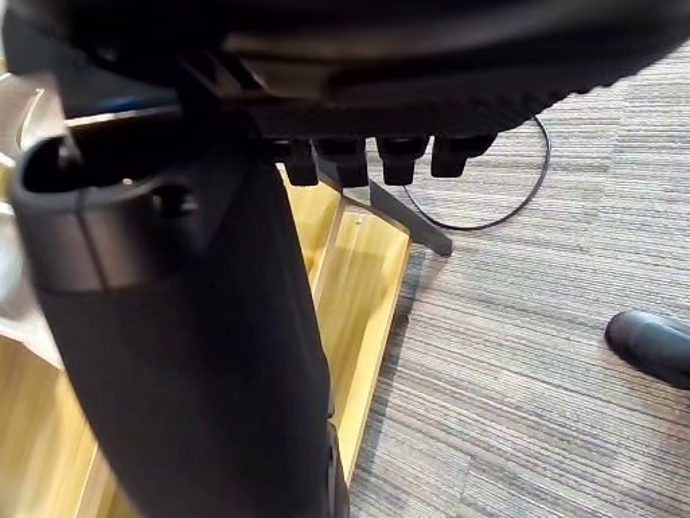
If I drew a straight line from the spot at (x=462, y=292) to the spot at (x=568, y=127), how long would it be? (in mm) 285 millimeters.
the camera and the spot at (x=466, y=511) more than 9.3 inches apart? Yes.
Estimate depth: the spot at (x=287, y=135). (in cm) 6.1 centimeters.
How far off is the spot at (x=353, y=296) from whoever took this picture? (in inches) 22.3 inches.
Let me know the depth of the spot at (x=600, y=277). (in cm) 51.9 centimeters.
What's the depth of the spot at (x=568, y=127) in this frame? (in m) 0.572 meters.
